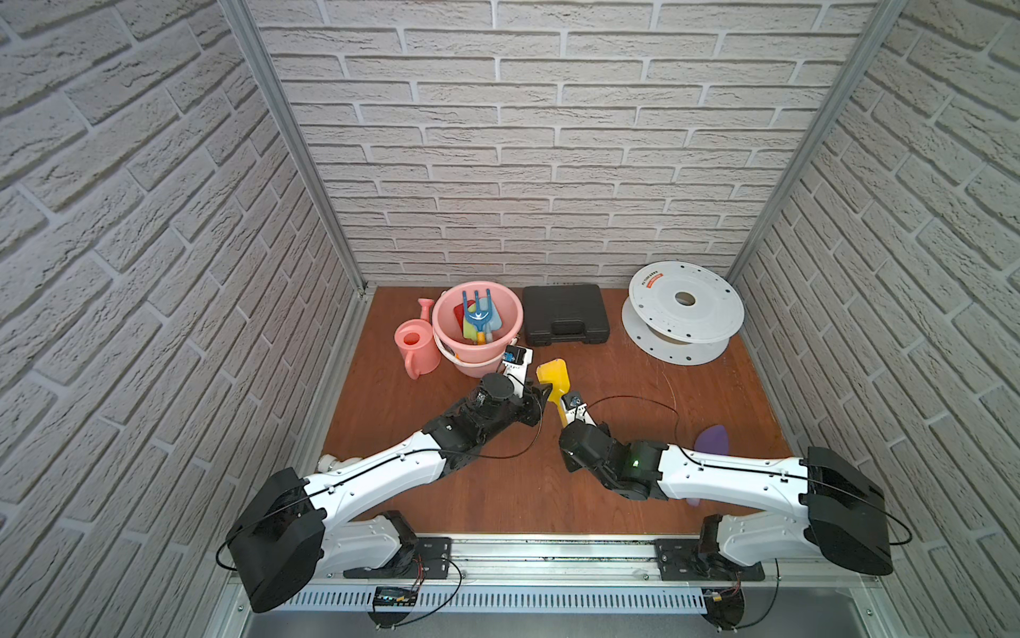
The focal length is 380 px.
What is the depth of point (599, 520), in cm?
80.2
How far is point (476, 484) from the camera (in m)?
0.851
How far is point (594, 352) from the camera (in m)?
1.073
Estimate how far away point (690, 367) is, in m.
1.039
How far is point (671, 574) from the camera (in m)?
0.742
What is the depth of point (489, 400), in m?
0.583
